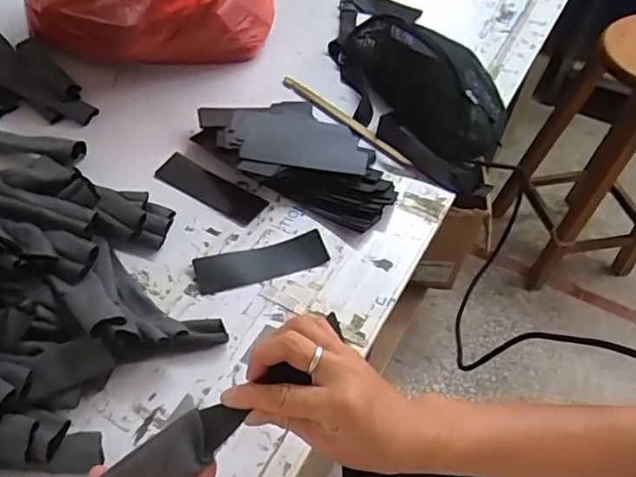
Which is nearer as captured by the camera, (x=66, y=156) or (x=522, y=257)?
(x=66, y=156)

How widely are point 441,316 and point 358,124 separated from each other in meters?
0.865

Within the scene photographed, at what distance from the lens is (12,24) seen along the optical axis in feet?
4.076

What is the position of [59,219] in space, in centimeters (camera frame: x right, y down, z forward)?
(-27.6, -2.0, 55.9)

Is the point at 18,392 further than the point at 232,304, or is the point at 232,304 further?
the point at 232,304

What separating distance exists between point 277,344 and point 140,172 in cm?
41.6

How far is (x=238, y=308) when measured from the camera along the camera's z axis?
0.583 meters

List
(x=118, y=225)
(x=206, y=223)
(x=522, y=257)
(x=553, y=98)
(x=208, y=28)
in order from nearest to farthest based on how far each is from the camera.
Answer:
(x=118, y=225), (x=206, y=223), (x=208, y=28), (x=522, y=257), (x=553, y=98)

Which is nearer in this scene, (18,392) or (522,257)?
(18,392)

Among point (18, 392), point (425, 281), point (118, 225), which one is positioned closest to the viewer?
point (18, 392)

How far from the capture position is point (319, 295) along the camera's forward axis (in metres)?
0.598

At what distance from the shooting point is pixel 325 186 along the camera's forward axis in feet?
2.185

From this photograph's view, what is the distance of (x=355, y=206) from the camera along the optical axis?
0.655m

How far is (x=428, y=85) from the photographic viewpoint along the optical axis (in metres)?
0.770

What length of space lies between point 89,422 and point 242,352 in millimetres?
159

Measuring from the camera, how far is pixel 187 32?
746 mm

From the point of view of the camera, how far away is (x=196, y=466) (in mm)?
363

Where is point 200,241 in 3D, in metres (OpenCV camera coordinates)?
(-0.139, 0.004, 0.632)

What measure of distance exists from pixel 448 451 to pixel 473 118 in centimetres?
47.5

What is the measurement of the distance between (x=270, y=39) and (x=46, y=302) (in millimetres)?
544

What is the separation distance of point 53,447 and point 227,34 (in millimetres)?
597

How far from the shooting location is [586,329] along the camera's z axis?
1.533 metres

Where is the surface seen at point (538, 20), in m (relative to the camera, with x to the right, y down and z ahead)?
(0.371, -0.370, 0.996)
